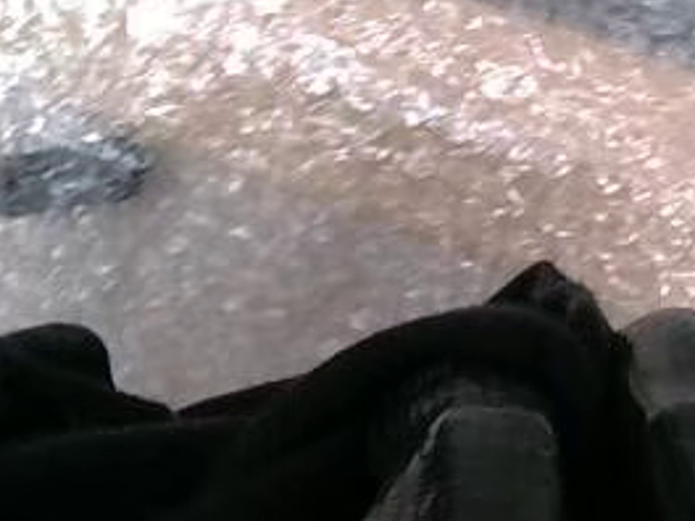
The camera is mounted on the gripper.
Prompt: What's the distance from my viewpoint to the surface at 646,106?
(A) 105 mm (B) 154 mm (C) 335 mm (D) 227 mm
Response: D

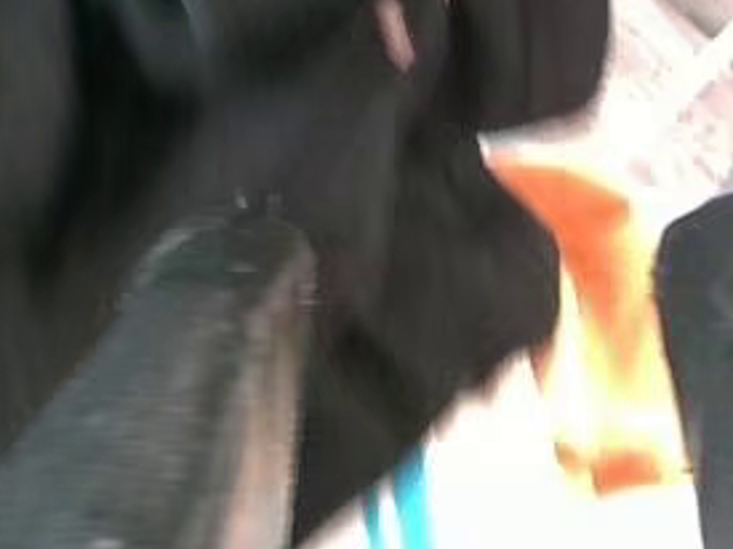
Prompt: What's the distance from my viewpoint to the surface at 235,417?
(A) 60 mm (B) 107 mm
Response: A

